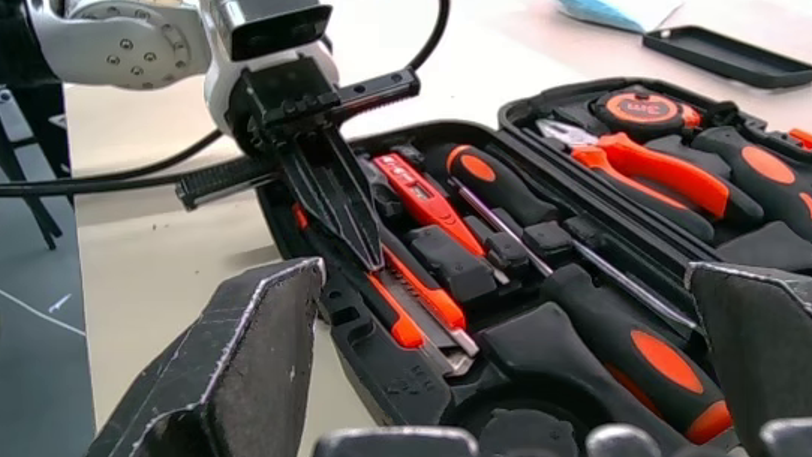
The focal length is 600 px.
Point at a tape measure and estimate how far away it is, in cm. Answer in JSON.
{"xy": [643, 114], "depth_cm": 38.0}
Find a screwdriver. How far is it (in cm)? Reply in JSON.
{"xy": [640, 357], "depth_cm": 21.5}
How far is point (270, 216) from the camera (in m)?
0.273
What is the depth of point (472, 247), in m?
0.269
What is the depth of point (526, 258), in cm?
26.0
